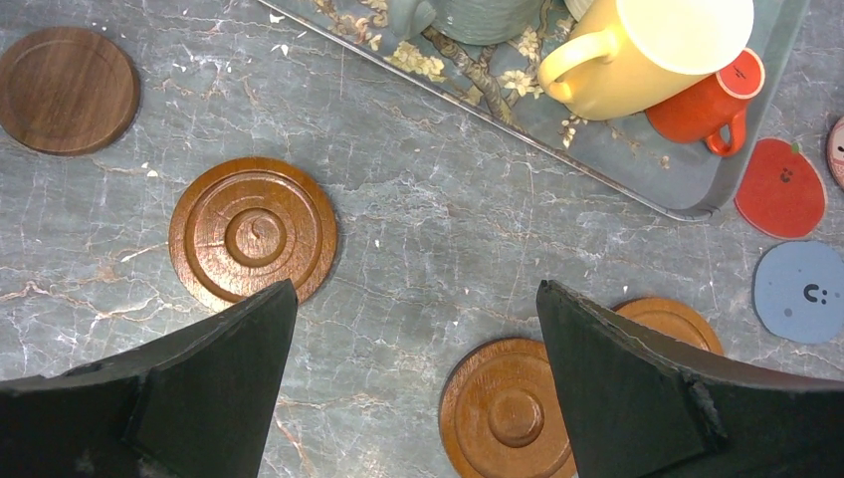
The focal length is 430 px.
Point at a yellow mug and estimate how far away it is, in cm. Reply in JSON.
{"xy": [646, 47], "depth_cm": 22.9}
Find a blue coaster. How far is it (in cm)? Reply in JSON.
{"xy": [798, 283], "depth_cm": 34.2}
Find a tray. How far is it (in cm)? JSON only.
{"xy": [669, 174], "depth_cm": 33.7}
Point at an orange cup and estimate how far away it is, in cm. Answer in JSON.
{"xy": [708, 107], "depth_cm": 29.8}
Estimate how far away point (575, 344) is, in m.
0.114
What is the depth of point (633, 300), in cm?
32.3
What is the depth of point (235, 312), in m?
0.110
